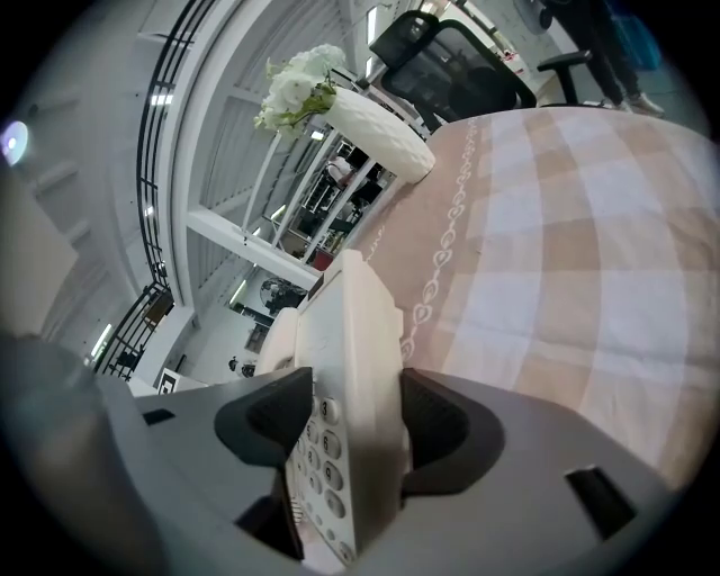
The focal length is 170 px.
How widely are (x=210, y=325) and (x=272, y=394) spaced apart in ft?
18.231

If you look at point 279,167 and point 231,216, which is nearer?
point 279,167

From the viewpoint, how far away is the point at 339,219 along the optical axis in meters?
2.493

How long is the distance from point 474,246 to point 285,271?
2185 millimetres

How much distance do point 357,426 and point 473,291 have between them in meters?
0.101

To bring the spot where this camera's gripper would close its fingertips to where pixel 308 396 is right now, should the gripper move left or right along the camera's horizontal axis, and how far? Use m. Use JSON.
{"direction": "left", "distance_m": 0.021}

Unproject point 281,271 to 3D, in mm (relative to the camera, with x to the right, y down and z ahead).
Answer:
(-955, -196, 2046)

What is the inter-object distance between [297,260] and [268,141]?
2743mm

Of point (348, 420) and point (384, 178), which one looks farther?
point (384, 178)

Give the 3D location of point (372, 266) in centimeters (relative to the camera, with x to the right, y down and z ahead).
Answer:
(2.3, -3.1, 24.6)

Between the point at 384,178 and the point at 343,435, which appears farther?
the point at 384,178

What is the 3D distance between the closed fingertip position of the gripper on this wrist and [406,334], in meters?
0.054

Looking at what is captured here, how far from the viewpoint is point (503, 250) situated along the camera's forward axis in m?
0.087

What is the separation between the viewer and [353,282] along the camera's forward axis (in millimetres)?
98

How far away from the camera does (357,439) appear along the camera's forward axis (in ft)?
0.201

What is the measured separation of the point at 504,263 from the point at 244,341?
214.61 inches

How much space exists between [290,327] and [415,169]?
271 mm

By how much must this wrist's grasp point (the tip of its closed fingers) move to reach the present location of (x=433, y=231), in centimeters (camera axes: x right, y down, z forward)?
(8.5, -11.0, 5.2)

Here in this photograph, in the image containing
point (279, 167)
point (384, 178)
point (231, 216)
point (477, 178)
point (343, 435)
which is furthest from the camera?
point (231, 216)

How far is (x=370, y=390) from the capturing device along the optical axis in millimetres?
73

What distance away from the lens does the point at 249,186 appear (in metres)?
3.051

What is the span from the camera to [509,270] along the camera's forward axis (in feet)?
0.260

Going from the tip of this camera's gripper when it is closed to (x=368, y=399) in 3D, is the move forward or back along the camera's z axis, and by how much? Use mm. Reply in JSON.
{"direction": "back", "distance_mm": 36}

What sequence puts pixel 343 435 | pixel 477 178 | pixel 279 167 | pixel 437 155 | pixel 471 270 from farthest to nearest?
pixel 279 167
pixel 437 155
pixel 477 178
pixel 471 270
pixel 343 435

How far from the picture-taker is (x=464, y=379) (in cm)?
6.7

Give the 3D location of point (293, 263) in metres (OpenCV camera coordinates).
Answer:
(-0.815, -0.297, 2.074)

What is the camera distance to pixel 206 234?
1644 mm
